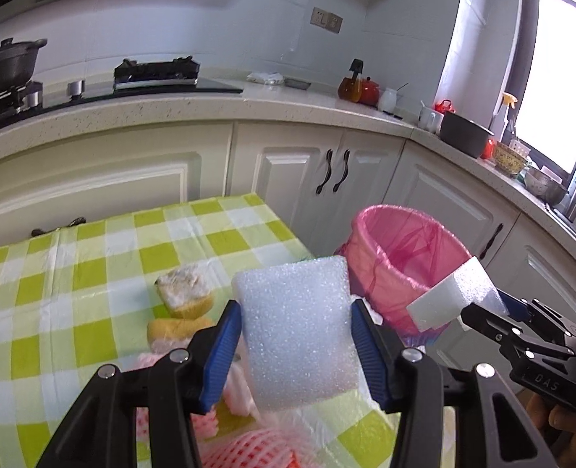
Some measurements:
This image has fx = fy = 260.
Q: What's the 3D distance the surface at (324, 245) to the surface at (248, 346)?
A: About 781 millimeters
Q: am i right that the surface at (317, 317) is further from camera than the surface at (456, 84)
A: No
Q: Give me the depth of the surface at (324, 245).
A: About 886 millimeters
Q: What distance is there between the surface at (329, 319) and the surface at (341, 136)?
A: About 593 millimeters
